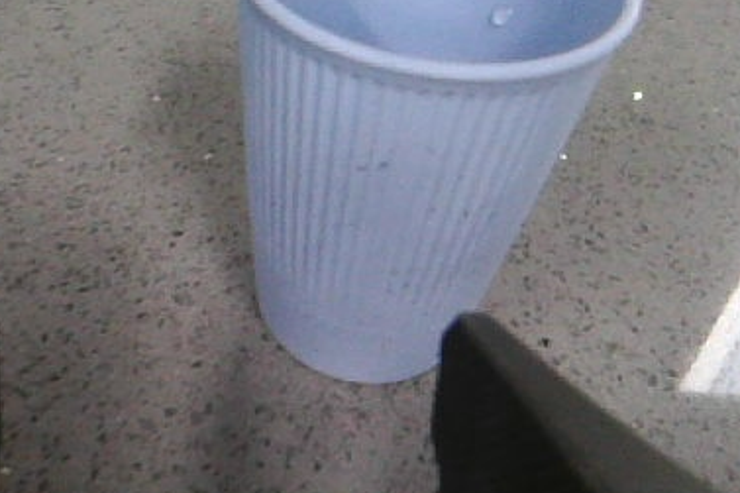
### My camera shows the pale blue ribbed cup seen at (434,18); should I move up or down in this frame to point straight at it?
up

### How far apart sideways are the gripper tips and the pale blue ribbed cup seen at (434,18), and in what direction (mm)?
right: 52 mm

